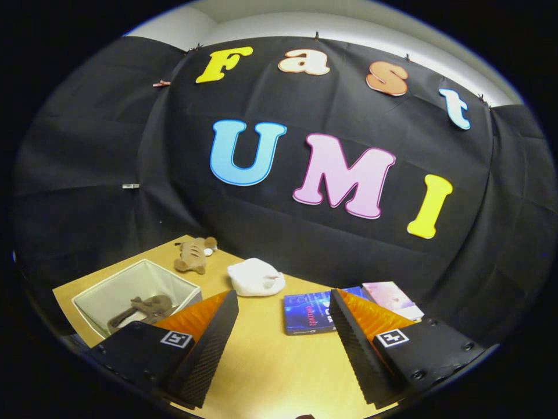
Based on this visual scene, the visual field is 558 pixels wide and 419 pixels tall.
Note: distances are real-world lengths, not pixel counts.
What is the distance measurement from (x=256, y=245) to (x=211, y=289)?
345 millimetres

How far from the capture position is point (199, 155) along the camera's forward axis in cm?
85.3

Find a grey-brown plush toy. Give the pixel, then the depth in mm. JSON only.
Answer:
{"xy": [143, 306], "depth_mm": 324}

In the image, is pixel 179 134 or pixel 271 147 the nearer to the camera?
pixel 271 147

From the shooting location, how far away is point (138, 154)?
879mm

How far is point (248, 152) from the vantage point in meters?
0.78

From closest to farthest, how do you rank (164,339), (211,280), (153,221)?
(164,339) < (211,280) < (153,221)

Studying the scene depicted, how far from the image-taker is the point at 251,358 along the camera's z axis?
12.46 inches

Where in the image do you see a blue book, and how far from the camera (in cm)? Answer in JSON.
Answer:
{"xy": [308, 313], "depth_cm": 46.5}

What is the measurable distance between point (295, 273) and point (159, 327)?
82.3cm

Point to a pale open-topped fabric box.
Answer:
(102, 291)

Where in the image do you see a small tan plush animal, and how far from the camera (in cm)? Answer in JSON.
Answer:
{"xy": [193, 255], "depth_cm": 65.3}

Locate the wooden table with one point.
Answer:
(271,361)

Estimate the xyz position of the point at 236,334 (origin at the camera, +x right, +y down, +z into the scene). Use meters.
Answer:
(-0.117, 0.375, 0.393)

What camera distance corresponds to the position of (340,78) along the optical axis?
0.61 m

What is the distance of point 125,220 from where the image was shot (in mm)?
850

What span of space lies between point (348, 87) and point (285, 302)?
0.97 metres

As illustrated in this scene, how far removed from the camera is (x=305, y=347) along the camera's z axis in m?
0.37

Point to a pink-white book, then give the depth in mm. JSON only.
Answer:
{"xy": [390, 298], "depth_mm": 498}

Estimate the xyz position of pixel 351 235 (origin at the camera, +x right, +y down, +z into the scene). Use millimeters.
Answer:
(294, 119, 731)

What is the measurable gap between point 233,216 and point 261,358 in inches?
26.66

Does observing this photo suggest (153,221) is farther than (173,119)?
Yes

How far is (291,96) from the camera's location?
683 mm
